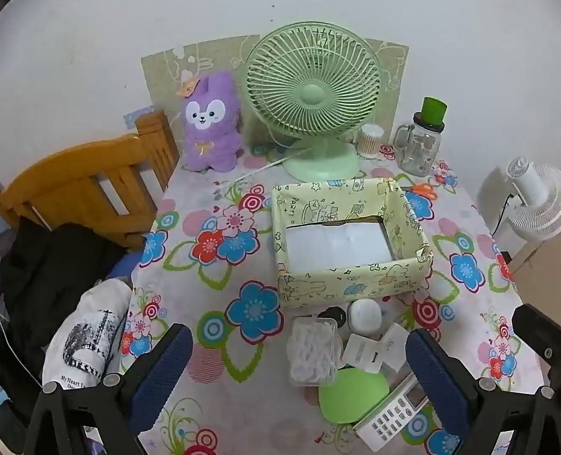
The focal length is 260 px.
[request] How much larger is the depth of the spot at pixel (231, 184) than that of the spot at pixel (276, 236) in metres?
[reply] 0.218 m
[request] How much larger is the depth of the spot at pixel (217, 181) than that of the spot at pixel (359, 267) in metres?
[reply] 0.267 m
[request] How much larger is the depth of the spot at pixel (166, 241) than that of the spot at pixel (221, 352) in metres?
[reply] 0.132 m
